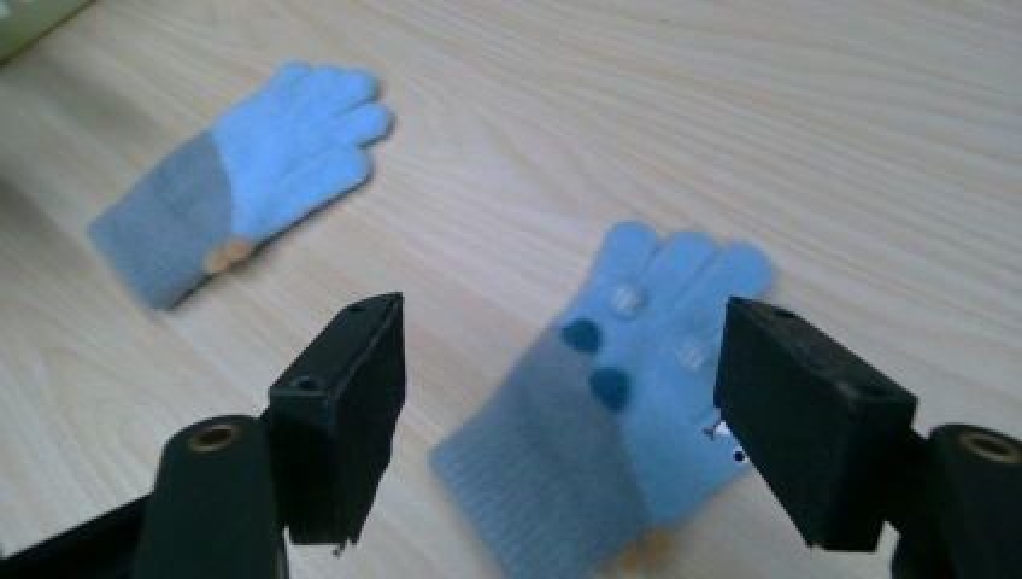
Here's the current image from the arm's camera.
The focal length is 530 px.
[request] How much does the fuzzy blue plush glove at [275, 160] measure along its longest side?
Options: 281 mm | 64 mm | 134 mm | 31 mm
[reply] 134 mm
